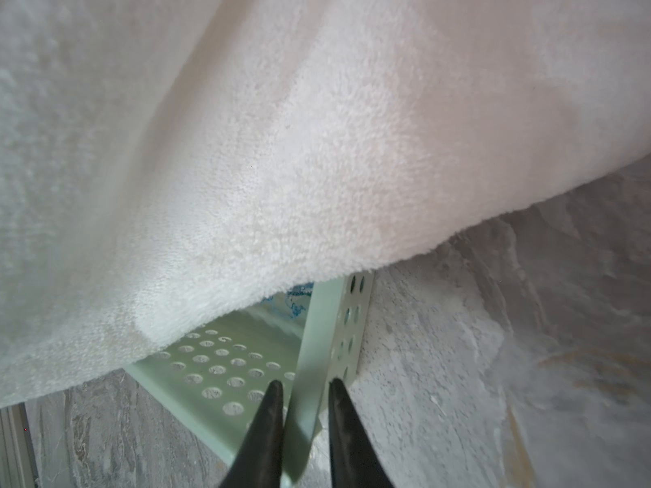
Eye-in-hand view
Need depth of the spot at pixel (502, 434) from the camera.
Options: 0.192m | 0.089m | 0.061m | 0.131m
0.131m
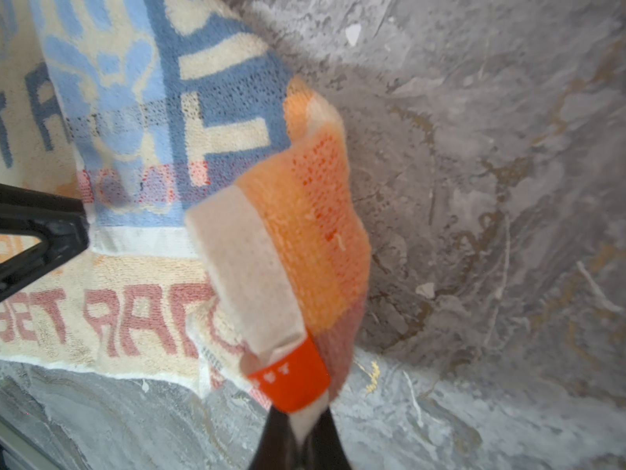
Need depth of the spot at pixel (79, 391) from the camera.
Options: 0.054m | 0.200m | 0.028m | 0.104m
0.200m
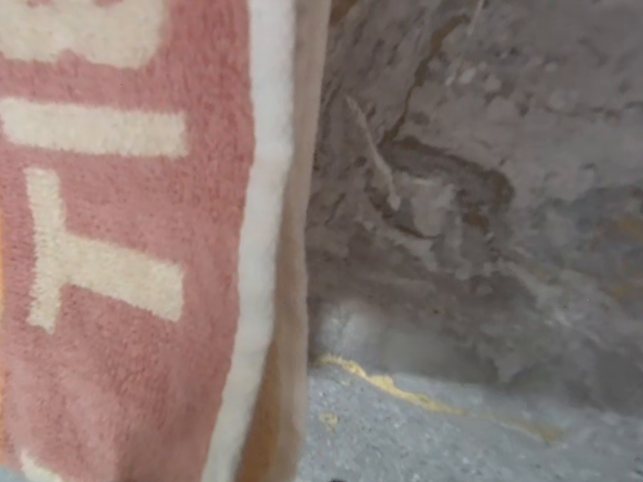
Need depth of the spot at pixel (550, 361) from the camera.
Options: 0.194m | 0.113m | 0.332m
0.113m
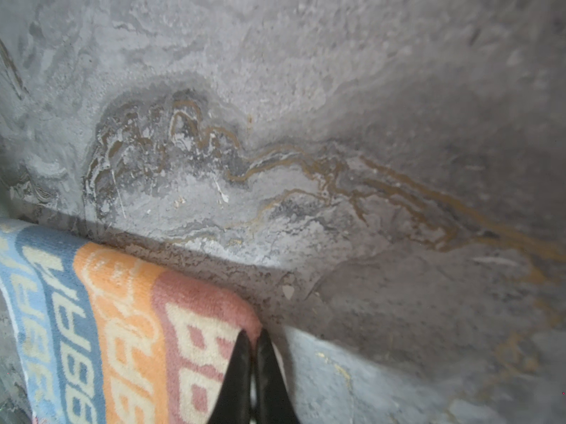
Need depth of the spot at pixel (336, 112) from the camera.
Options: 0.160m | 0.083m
0.083m
